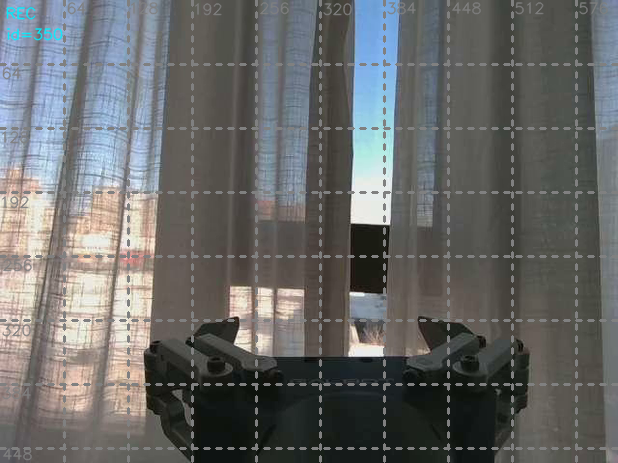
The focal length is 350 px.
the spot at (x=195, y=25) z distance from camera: 1.78 m
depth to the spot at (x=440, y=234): 1.47 m
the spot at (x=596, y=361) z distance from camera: 1.32 m
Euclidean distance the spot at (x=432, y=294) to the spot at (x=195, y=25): 1.74 m
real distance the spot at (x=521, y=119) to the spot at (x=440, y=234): 0.57 m
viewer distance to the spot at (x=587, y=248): 1.35 m
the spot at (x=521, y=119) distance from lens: 1.43 m
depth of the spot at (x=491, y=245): 1.43 m
